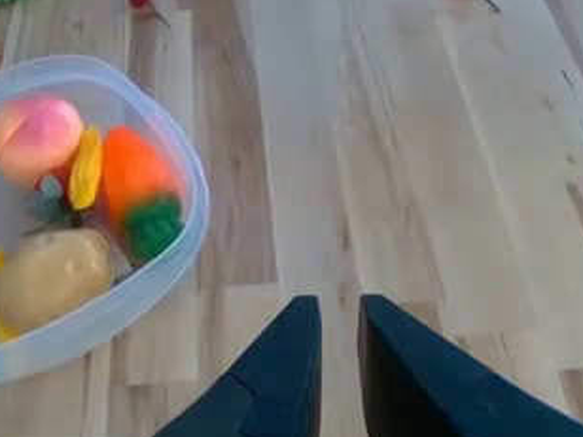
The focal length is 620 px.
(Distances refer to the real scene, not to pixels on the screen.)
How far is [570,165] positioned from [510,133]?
42 mm

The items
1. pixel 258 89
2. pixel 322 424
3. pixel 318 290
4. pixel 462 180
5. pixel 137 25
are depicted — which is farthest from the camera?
pixel 137 25

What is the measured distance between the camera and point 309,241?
1.136 feet

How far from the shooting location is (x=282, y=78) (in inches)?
16.47

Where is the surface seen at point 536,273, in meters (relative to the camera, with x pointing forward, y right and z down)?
(0.338, 0.135, 0.030)

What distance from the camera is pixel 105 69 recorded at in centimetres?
36.7

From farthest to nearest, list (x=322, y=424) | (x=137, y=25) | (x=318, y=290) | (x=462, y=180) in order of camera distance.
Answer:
(x=137, y=25) > (x=462, y=180) > (x=318, y=290) > (x=322, y=424)

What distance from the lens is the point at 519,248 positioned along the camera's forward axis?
0.347 metres

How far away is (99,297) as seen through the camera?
281 millimetres

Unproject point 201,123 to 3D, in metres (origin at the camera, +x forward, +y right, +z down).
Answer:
(0.393, -0.058, -0.061)

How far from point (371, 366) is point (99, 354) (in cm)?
24.5

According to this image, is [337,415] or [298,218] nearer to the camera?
[337,415]

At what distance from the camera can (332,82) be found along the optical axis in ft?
1.368

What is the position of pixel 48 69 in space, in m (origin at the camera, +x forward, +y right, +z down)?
(0.358, -0.144, -0.088)

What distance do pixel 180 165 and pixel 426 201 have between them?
0.474 feet

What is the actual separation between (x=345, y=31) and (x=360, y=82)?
5.4 centimetres

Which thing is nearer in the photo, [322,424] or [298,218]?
[322,424]

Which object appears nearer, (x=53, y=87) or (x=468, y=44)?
(x=53, y=87)

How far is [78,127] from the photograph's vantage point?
340 mm

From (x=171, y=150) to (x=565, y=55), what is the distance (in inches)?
11.39

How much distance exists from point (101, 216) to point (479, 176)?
8.80 inches

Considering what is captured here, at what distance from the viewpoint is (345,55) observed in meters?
0.432

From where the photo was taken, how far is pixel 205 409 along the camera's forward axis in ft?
0.215
